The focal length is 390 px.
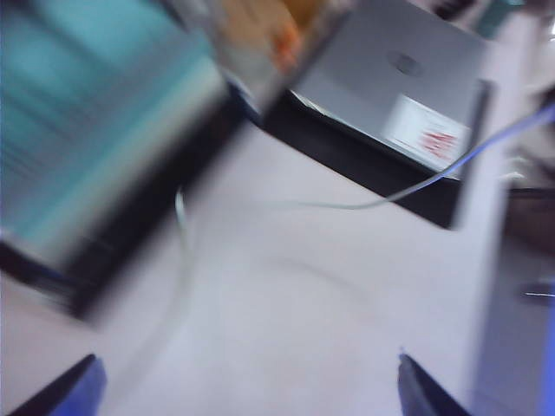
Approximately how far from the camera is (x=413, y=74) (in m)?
0.559

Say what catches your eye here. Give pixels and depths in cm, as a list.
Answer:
- worktop [286,347]: 35.5 cm
- grey laptop [389,77]: 54.2 cm

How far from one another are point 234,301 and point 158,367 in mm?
83

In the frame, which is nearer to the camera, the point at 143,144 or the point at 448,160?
the point at 143,144

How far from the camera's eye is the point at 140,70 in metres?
0.334

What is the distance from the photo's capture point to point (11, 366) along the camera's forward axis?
30.4 cm

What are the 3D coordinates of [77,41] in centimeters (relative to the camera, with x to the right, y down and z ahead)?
(-17.7, -14.4, 33.7)

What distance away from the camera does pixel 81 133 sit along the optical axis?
0.965ft

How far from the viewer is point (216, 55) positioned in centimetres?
45.2

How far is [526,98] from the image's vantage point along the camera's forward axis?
2.075 feet

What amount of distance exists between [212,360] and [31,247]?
0.542 feet

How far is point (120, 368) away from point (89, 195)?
14.2 cm

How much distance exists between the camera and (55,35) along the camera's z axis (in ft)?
1.094

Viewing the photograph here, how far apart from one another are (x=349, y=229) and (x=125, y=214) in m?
0.229

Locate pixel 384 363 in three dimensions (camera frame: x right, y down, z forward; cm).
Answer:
(9.2, 14.3, 36.6)

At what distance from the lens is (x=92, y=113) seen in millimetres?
302

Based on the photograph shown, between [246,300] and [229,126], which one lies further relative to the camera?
[229,126]

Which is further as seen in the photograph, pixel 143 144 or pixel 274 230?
pixel 274 230
